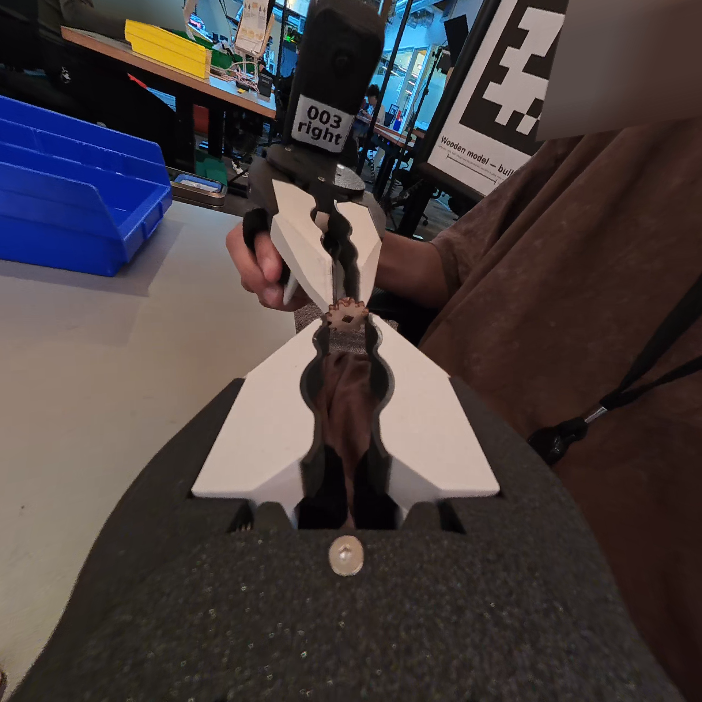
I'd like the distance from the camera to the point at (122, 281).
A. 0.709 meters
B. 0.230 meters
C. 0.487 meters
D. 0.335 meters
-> D
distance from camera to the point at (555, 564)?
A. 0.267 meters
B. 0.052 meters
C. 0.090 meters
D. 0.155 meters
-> B
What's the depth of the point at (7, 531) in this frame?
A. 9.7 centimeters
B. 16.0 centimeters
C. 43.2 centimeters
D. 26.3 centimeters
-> B
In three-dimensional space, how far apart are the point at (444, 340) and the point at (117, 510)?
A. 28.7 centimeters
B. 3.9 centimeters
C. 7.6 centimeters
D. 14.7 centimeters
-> A
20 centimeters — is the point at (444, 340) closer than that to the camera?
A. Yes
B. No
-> B
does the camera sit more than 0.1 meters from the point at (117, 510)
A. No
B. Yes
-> A
